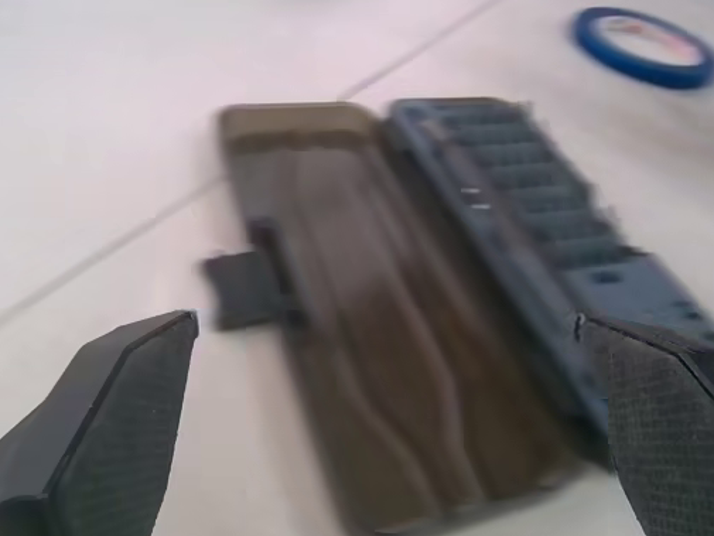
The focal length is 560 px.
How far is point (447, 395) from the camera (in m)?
0.19
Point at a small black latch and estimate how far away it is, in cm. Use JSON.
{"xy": [246, 290], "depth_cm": 20.4}
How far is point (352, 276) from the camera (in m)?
0.22
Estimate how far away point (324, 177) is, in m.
0.26
